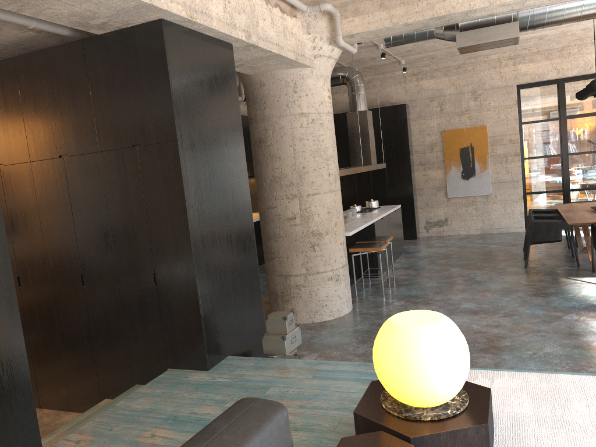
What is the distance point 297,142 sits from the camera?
606 centimetres

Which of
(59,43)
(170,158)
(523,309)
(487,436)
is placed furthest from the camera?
(523,309)

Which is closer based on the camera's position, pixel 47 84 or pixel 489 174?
pixel 47 84

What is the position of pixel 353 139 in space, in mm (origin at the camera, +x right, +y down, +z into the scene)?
(1008, -1542, 9463)

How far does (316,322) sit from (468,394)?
380 cm

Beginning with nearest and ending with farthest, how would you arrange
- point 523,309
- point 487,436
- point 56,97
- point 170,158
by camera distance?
point 487,436 < point 170,158 < point 56,97 < point 523,309

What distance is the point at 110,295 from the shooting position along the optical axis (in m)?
4.13

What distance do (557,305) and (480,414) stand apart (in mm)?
4179

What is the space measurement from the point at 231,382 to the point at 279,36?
334 centimetres

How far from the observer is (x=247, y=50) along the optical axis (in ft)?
15.9

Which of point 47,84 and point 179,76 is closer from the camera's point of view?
point 179,76

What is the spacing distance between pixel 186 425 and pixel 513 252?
7.56 metres

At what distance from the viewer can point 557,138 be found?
427 inches

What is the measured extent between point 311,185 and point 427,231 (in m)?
6.45

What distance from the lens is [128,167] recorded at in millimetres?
3880

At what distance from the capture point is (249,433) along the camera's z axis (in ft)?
5.01

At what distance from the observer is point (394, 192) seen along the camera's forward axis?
1165 cm

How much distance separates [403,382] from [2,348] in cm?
180

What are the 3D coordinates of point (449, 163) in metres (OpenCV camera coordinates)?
(3.37, -1.33, 11.47)

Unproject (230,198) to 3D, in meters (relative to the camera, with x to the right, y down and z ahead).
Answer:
(-0.56, -0.21, 4.33)

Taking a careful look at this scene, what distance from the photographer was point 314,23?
5.77m

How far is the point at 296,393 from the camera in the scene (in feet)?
10.9

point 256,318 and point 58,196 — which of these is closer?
point 58,196
